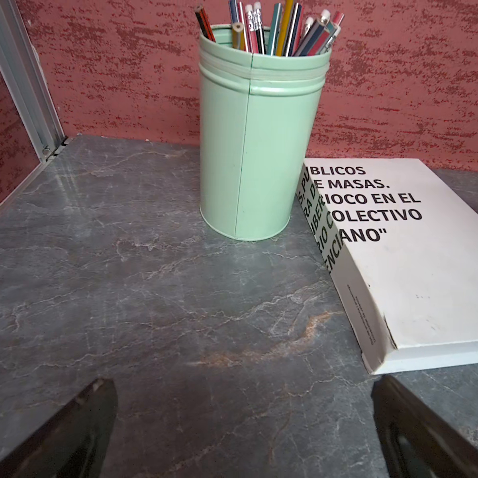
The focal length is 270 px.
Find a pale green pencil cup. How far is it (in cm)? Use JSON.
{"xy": [260, 92], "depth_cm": 18.3}
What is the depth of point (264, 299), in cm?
23.2
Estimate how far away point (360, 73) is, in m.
0.371
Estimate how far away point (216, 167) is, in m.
0.237
